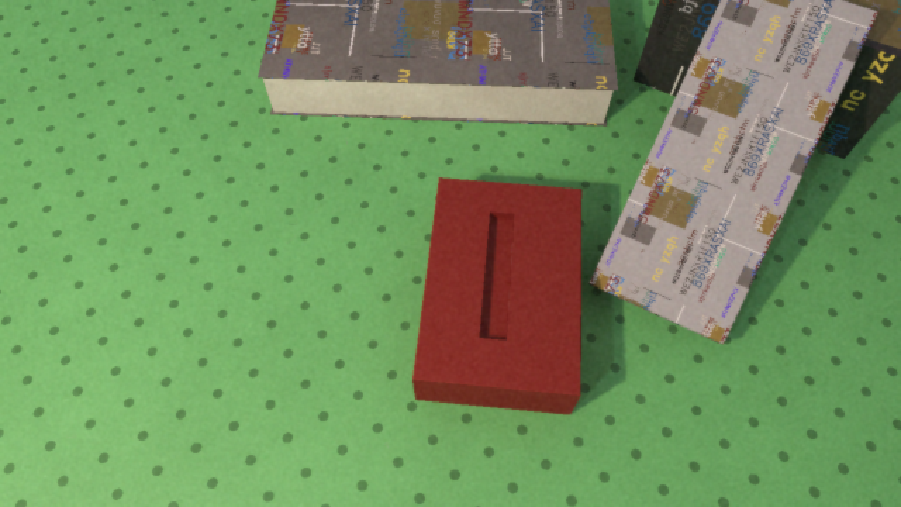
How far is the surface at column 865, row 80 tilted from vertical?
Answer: Around 0°.
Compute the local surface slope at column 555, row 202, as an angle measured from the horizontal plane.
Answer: Around 0°.
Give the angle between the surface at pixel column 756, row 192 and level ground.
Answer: Around 27°.
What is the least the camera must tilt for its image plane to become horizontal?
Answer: Around 29°.
